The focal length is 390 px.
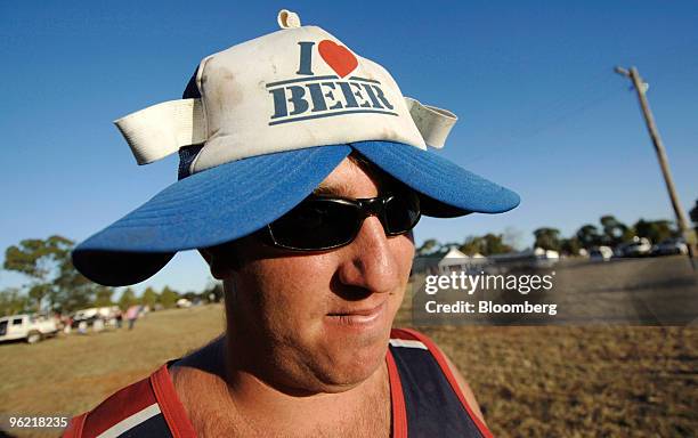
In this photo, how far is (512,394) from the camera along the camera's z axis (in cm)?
575

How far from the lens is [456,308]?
26.0ft

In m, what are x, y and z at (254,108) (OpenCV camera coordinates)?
(-0.25, -0.29, 1.05)

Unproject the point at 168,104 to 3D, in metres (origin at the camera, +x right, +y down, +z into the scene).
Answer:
(-0.52, -0.33, 1.11)

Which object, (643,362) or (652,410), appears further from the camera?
(643,362)

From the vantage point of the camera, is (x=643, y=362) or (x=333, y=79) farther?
(x=643, y=362)

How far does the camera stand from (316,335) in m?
1.02

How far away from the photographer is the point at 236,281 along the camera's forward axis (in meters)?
1.12

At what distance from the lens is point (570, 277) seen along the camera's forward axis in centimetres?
1435

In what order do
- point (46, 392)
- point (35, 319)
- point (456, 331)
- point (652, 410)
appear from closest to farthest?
point (652, 410)
point (46, 392)
point (456, 331)
point (35, 319)

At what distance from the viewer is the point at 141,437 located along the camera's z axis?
1.14 meters

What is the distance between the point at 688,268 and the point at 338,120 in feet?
56.6

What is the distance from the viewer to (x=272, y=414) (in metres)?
1.21

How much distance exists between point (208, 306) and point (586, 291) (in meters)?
39.3

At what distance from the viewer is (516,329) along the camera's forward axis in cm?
1134

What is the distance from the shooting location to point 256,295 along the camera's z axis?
104cm

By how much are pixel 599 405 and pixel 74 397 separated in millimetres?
9372

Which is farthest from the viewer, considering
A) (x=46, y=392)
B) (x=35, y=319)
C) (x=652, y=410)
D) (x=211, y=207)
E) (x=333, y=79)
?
(x=35, y=319)

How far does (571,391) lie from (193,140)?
6357 mm

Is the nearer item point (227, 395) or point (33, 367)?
point (227, 395)

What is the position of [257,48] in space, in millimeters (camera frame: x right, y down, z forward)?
(-266, -493, 1129)

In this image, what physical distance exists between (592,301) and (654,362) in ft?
22.3

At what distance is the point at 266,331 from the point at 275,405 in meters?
0.32
